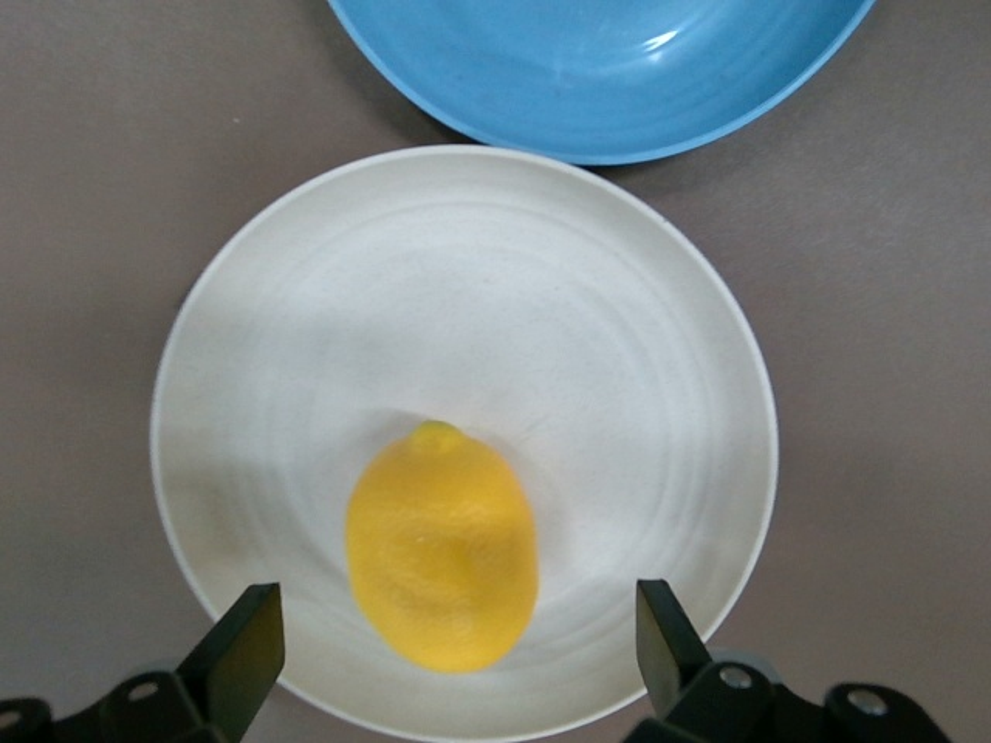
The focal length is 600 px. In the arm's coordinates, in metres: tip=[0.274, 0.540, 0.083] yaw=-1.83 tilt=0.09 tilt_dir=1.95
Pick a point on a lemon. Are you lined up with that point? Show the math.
Lemon: pixel (438, 527)
Going straight down, the gripper lands at: (470, 547)
Gap right in the image: about -0.010 m
Gap up in the image: about 0.006 m
Image right, in the arm's axes = (cos(yaw), sin(yaw)) = (cos(-1.83), sin(-1.83)) = (-0.256, -0.967)
Image up, in the arm's axes = (-sin(yaw), cos(yaw)) = (0.967, -0.256)
Move = gap right * image right + gap up * image up = -0.010 * (-0.256, -0.967) + 0.006 * (0.967, -0.256) = (0.008, 0.008) m
Target = tip + move = (0.274, 0.540) + (0.008, 0.008) = (0.282, 0.548) m
Distance to move = sqrt(0.008^2 + 0.008^2) = 0.011 m
Lined up (within 0.02 m)? 0.011 < 0.02, so yes
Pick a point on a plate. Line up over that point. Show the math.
Plate: pixel (486, 290)
Going straight down, the gripper lands at: (470, 547)
Gap right in the image: about 0.003 m
Gap up in the image: about 0.079 m
Image right, in the arm's axes = (cos(yaw), sin(yaw)) = (cos(-1.83), sin(-1.83)) = (-0.256, -0.967)
Image up, in the arm's axes = (-sin(yaw), cos(yaw)) = (0.967, -0.256)
Move = gap right * image right + gap up * image up = 0.003 * (-0.256, -0.967) + 0.079 * (0.967, -0.256) = (0.076, -0.023) m
Target = tip + move = (0.274, 0.540) + (0.076, -0.023) = (0.350, 0.517) m
Distance to move = sqrt(0.076^2 + (-0.023)^2) = 0.079 m
Lined up before the move (within 0.02 m)? 0.079 >= 0.02, so no
